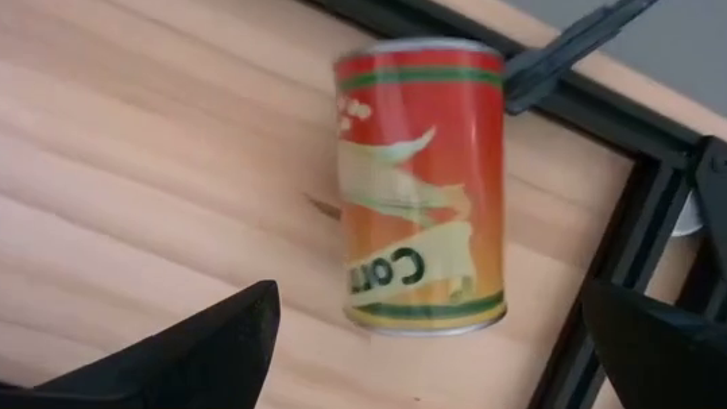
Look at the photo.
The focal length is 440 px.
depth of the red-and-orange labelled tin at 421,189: 14.4 centimeters.
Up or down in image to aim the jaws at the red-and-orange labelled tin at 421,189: Up.
